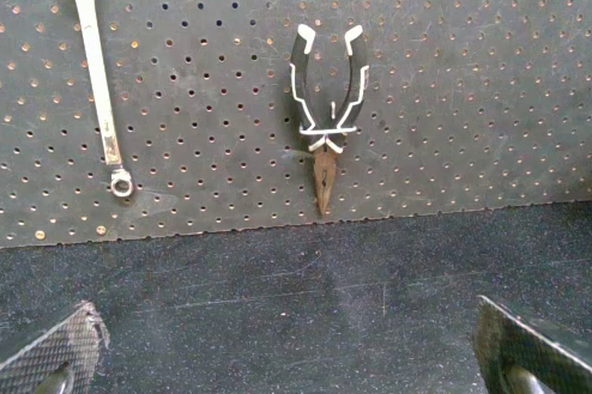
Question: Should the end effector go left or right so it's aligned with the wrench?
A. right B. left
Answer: B

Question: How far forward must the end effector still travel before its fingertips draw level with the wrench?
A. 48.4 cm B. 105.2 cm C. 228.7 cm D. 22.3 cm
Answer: D

